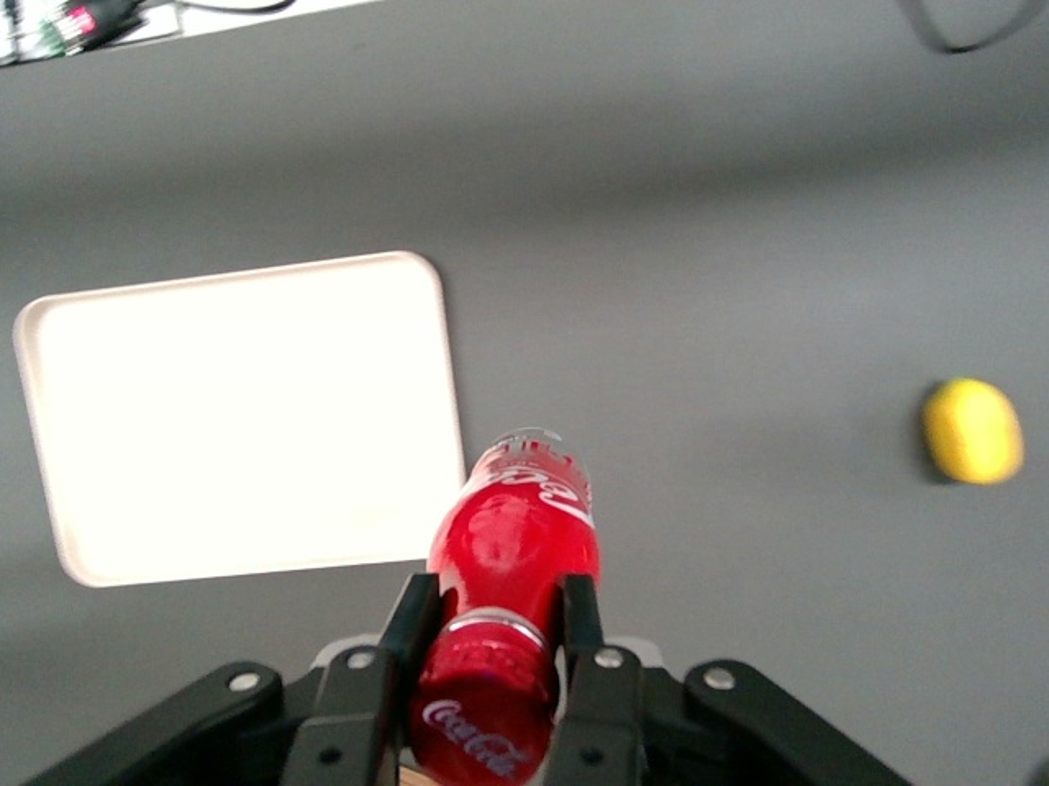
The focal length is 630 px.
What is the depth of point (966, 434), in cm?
48.2
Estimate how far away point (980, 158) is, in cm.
49.6
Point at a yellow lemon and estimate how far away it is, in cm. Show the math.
Location: (971, 433)
Endpoints: (969, 377), (969, 483)
Apparent size = 483 − 377 = 106 px
True size ≈ 8.4 cm
Distance from the camera = focal length × true size ÷ apparent size = 630 × 8.4 ÷ 106 = 49.9 cm
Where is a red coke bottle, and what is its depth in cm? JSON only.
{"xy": [515, 549], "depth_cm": 14.9}
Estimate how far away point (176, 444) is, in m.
0.55
